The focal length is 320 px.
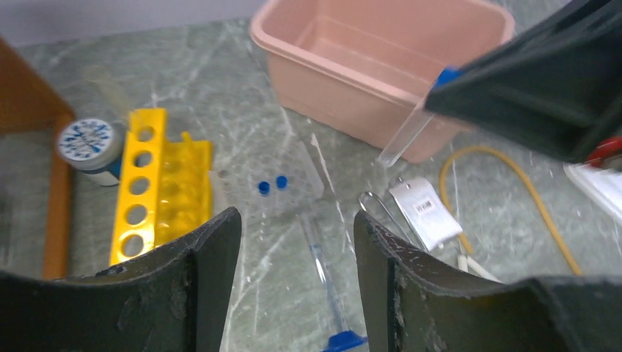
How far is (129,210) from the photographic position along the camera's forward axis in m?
0.322

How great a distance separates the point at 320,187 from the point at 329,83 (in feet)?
0.418

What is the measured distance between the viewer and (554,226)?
443 millimetres

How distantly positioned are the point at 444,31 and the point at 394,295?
489 mm

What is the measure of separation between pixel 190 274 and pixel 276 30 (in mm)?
388

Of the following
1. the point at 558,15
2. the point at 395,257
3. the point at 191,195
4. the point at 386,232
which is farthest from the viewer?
the point at 191,195

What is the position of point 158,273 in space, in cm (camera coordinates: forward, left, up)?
(7.4, 3.6, -2.3)

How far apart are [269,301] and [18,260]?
30.1 cm

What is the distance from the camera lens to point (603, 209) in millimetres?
461

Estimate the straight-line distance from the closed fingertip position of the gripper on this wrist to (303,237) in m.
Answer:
0.269

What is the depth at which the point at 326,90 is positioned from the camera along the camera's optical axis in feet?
1.288

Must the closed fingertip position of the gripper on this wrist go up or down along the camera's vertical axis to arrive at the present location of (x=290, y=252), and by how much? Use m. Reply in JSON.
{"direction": "down", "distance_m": 0.077}

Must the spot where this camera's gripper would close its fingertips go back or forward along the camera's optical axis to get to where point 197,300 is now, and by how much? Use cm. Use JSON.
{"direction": "back", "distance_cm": 5.8}

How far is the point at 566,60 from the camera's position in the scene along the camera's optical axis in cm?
14.4

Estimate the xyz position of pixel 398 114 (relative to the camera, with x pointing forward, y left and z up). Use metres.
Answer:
(0.368, -0.103, 0.074)

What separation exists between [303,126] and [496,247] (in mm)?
319

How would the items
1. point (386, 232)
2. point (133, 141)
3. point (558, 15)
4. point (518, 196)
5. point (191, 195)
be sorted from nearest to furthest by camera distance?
1. point (386, 232)
2. point (558, 15)
3. point (133, 141)
4. point (191, 195)
5. point (518, 196)

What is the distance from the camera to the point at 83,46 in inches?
20.51

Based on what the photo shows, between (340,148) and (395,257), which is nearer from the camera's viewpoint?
(395,257)

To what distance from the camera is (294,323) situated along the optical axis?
36.8 cm

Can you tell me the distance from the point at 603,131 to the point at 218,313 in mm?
185

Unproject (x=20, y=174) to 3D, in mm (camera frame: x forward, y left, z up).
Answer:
(417, 385, 5)

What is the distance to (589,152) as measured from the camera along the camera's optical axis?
152mm

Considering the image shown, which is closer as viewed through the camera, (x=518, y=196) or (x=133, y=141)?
(x=133, y=141)

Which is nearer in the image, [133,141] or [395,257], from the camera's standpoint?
[395,257]

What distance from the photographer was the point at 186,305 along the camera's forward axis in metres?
0.084

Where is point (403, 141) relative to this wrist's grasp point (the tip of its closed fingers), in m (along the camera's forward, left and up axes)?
(0.091, -0.077, 0.045)
